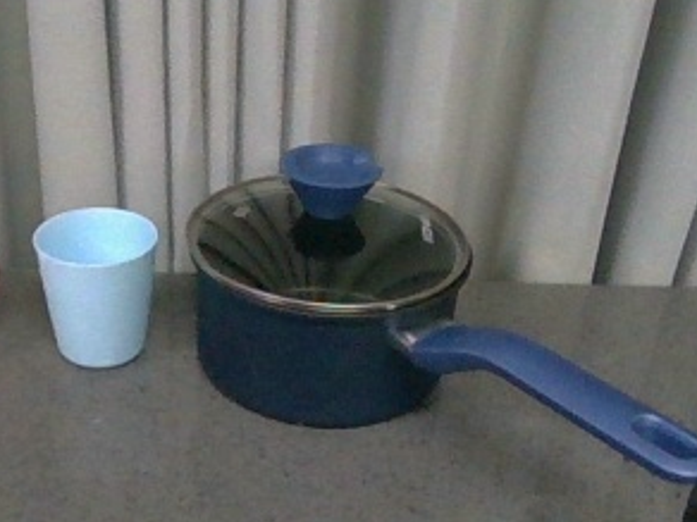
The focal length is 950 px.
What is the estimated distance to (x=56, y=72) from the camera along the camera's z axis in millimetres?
616

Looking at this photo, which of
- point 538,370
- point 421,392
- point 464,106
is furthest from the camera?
point 464,106

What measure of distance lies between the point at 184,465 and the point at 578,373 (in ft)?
0.704

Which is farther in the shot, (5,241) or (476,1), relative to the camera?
(5,241)

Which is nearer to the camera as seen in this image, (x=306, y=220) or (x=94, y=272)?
(x=94, y=272)

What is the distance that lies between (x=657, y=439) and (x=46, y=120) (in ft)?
1.440

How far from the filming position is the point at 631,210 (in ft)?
2.414

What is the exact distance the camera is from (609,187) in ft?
2.352

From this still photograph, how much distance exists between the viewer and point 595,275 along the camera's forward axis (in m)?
0.771

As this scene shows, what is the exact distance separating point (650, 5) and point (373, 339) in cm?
28.5

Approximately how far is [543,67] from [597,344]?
0.637 ft

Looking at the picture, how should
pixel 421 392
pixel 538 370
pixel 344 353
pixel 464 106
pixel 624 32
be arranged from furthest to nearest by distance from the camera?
pixel 464 106 > pixel 624 32 > pixel 421 392 > pixel 344 353 > pixel 538 370

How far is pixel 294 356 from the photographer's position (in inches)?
20.93

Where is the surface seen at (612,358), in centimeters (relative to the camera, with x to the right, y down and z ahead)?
(17.3, 6.6, 66.5)

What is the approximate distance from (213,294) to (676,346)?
0.332 metres

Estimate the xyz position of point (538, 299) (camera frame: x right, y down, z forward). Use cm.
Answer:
(13.7, 2.9, 73.0)

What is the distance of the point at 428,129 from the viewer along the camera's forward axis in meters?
0.680

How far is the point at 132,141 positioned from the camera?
2.145 feet

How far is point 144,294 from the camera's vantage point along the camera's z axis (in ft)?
1.917

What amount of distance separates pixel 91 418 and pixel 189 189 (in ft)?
0.658

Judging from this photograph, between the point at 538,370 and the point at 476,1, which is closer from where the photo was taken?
the point at 538,370

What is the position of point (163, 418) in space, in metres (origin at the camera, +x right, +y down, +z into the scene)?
(-0.110, 0.094, 0.555)

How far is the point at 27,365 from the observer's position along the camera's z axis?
589 millimetres
